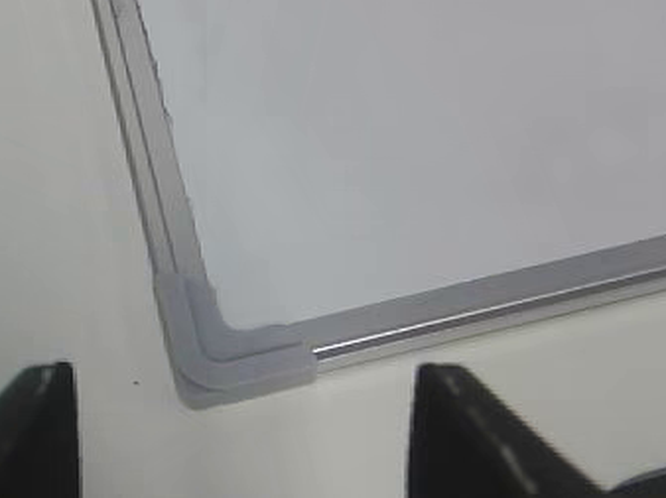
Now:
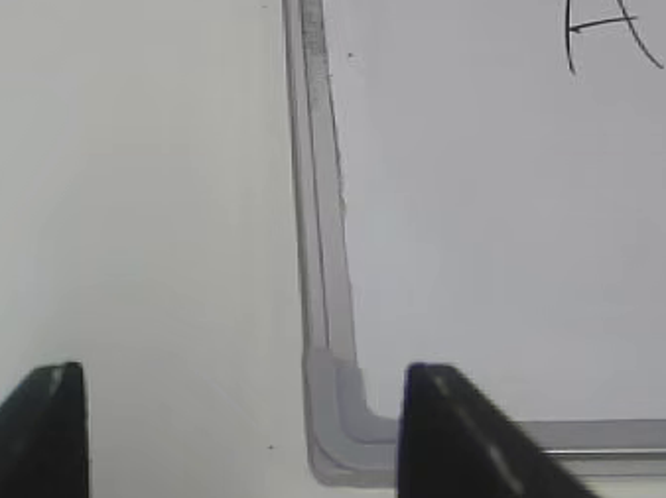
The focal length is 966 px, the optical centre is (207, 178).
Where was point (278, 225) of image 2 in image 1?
[104, 149]
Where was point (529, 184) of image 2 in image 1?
[349, 59]
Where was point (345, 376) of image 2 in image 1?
[197, 296]
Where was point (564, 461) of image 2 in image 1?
[420, 335]
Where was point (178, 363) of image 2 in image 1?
[23, 318]
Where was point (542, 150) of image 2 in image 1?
[357, 21]
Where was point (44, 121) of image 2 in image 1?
out of view
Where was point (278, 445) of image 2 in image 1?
[142, 381]
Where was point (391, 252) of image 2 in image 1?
[223, 157]
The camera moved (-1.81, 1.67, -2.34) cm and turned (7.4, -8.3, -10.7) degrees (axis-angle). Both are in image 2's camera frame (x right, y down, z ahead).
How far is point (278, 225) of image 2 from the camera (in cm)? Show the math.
Match in image 1: (104, 149)
Lens distortion: small
With the camera's turn undone = (104, 149) rotated by (-7.4, 8.3, 10.7) degrees = (239, 268)
Parallax in y = 268 - 225 = 43 px
Pixels from centre = 268 - 178 = 90 px
Depth = (focal length * move down - pixels from centre * move ahead) / parallax = (966 * 1.67 - 90 * (-2.34)) / 43 = (1613.22 - (-210.6)) / 43 = 1823.82 / 43 = 42.4 cm
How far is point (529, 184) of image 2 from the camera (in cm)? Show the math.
Match in image 1: (349, 59)
Lens distortion: small
With the camera's turn undone = (349, 59) rotated by (-7.4, 8.3, 10.7) degrees = (503, 224)
Parallax in y = 224 - 184 = 40 px
Pixels from centre = 224 - 178 = 46 px
Depth = (focal length * move down - pixels from centre * move ahead) / parallax = (966 * 1.67 - 46 * (-2.34)) / 40 = (1613.22 - (-107.64)) / 40 = 1720.86 / 40 = 43.0 cm
